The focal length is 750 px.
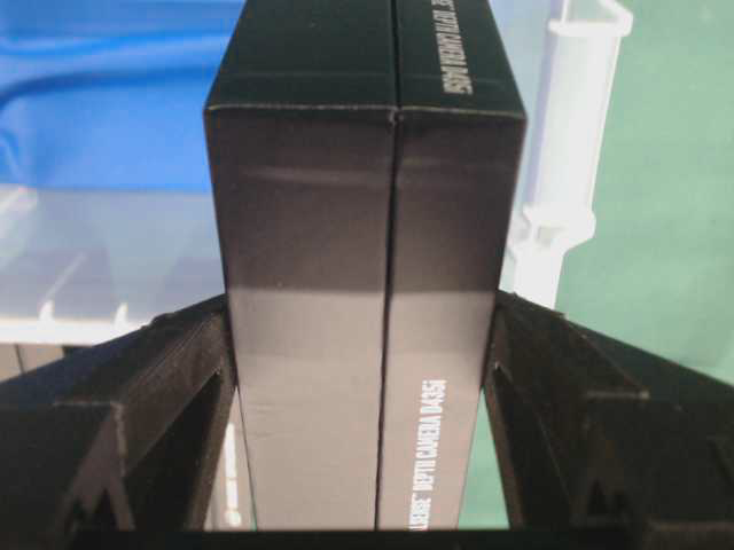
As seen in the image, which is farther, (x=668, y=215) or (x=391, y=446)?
(x=668, y=215)

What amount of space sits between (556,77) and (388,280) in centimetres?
15.7

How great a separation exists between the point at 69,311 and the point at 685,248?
360 mm

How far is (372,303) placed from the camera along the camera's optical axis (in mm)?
138

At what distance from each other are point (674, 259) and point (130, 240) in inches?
12.86

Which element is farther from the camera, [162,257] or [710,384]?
[162,257]

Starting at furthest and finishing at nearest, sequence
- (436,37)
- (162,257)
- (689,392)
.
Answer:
(162,257) > (436,37) > (689,392)

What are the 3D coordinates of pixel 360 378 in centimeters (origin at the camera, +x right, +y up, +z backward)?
(0.0, -1.9, -15.0)

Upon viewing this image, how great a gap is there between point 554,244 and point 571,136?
0.136 feet

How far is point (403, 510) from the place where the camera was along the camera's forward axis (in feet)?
0.550

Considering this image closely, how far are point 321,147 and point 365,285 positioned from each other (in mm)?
29

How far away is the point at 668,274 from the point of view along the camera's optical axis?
1.551 feet

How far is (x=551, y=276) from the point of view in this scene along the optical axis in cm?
29.2

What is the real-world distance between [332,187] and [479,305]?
38 millimetres

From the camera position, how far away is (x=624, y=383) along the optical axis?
95mm

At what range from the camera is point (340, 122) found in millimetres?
114

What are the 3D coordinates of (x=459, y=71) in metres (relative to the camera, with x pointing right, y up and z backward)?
(0.016, 0.036, -0.126)

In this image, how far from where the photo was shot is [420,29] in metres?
0.140

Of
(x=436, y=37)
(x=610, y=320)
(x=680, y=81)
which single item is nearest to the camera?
(x=436, y=37)

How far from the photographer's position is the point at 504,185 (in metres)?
0.123

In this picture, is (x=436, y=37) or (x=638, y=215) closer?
(x=436, y=37)

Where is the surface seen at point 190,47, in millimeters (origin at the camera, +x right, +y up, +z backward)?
(-87, 120, -375)

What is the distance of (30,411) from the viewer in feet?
0.283
